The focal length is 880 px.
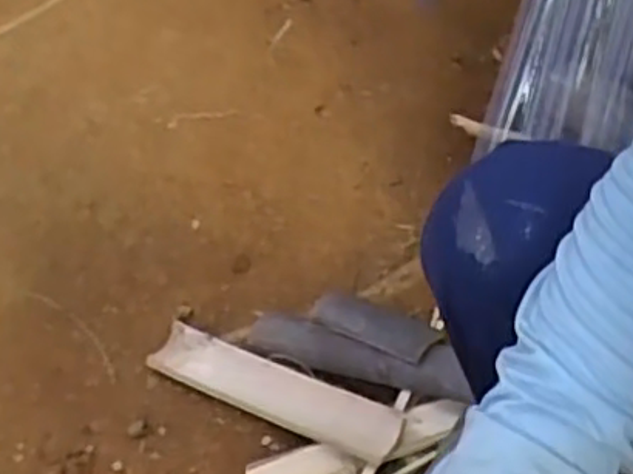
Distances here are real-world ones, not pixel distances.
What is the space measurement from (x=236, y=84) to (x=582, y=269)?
114.2 cm

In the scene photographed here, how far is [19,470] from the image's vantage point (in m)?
1.078

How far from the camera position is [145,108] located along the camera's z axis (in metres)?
1.474

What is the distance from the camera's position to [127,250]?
1291 mm

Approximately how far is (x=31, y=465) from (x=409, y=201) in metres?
0.586

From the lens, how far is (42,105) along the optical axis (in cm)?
154.8

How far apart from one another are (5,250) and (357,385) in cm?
57.7

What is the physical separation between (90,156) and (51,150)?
0.249ft

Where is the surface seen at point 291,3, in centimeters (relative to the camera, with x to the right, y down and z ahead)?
(-4.4, -43.0, 164.3)

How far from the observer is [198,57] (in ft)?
5.188

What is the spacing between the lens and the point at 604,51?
0.988 meters

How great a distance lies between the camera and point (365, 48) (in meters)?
1.513

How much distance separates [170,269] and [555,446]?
92.3 centimetres

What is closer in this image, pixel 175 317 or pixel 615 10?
pixel 615 10

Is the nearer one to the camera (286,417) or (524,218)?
(524,218)

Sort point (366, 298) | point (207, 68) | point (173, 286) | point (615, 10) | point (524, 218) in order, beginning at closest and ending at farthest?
point (524, 218)
point (615, 10)
point (366, 298)
point (173, 286)
point (207, 68)

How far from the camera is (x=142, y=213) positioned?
1324 millimetres

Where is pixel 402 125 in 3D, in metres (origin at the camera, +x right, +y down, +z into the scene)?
(0.136, -0.176, 1.387)

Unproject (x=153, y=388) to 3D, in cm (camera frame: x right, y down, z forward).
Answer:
(-19.5, 18.4, 112.3)

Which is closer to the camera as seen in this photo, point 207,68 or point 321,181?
point 321,181

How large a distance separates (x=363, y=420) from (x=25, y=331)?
0.494 meters

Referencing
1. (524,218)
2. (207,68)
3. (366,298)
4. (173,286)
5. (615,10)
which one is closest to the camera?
(524,218)

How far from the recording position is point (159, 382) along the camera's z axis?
1.124 meters
